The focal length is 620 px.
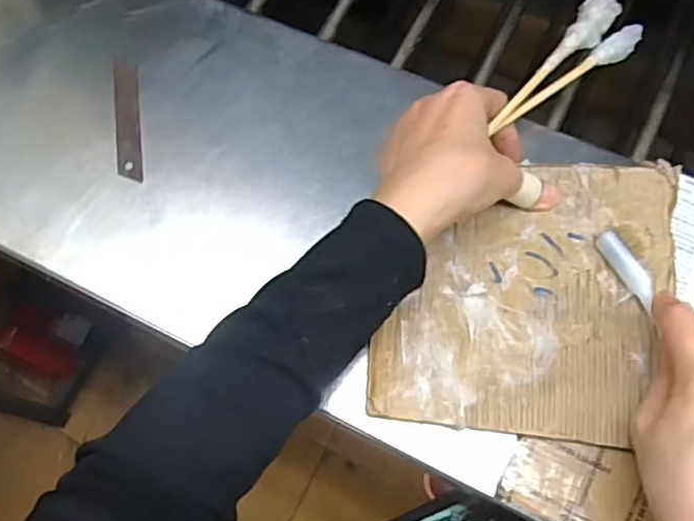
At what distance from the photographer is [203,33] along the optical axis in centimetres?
46.2

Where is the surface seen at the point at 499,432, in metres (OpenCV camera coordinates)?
(0.088, 0.101, 0.362)

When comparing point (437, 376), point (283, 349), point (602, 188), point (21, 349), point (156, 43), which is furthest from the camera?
point (21, 349)

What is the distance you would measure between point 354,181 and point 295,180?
4.0 cm

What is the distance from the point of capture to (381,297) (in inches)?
12.69

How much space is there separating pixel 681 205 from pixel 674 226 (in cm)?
1.5

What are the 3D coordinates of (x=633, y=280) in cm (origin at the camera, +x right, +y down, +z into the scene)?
(16.6, 1.3, 37.4)

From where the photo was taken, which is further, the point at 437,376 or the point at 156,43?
the point at 156,43

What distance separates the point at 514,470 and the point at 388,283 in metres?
0.135

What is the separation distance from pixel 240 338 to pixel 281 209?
0.137 m

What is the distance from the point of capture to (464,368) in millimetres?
365

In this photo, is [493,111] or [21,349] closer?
[493,111]

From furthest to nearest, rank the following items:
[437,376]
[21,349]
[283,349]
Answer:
[21,349] > [437,376] > [283,349]

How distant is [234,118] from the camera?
0.444 m

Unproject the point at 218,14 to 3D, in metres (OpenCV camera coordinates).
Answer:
(-0.095, -0.179, 0.470)

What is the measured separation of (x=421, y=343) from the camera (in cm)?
37.0

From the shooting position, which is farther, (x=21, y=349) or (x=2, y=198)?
(x=21, y=349)

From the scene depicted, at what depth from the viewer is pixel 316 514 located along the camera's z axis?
3.550 feet

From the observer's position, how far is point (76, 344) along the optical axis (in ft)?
3.584

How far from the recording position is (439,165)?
13.03 inches

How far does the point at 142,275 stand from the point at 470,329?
212mm

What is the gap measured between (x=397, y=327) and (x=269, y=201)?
124 mm

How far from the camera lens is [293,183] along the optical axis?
425 mm
